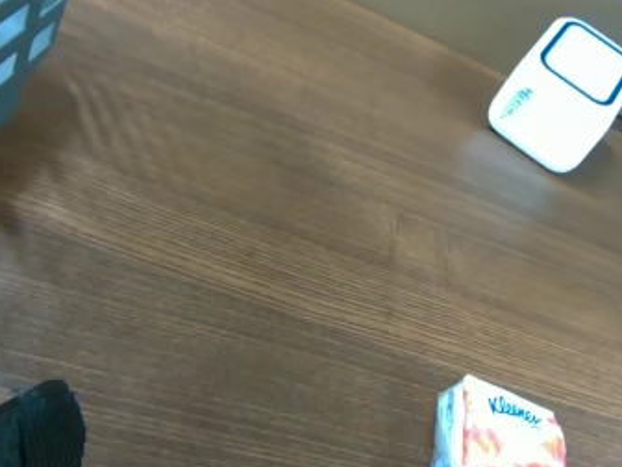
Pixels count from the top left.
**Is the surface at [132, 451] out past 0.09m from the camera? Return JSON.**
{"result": true}

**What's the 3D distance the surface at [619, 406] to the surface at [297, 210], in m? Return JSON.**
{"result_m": 0.21}

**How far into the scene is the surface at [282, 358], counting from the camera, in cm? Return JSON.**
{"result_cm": 27}

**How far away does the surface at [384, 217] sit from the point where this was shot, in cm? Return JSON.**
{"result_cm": 36}

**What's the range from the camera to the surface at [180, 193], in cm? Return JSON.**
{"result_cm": 31}

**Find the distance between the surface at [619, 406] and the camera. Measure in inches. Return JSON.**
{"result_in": 13}

